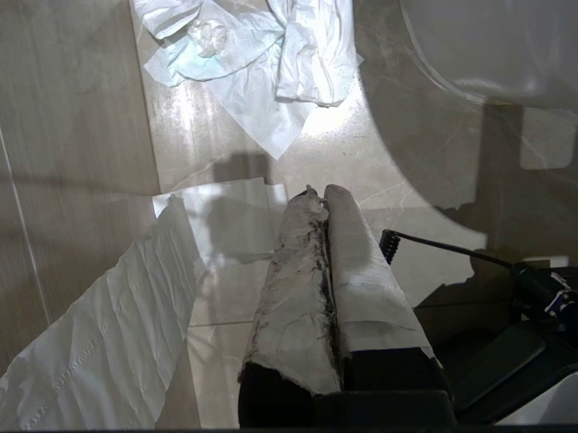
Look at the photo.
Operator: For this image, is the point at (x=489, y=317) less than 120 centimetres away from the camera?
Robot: Yes
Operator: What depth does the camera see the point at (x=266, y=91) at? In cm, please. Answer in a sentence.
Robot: The range from the camera to the point at (x=266, y=91) is 52.6 centimetres.
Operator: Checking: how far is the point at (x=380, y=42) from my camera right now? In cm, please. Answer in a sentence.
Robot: The point at (x=380, y=42) has a depth from the camera of 51.7 centimetres.
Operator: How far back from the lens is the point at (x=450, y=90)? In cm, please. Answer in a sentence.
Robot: The point at (x=450, y=90) lies at roughly 53.1 centimetres from the camera.
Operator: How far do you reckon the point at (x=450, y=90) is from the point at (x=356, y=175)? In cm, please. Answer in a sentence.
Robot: The Euclidean distance from the point at (x=450, y=90) to the point at (x=356, y=175) measures 16.8 centimetres.
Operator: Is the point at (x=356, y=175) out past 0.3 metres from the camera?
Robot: Yes
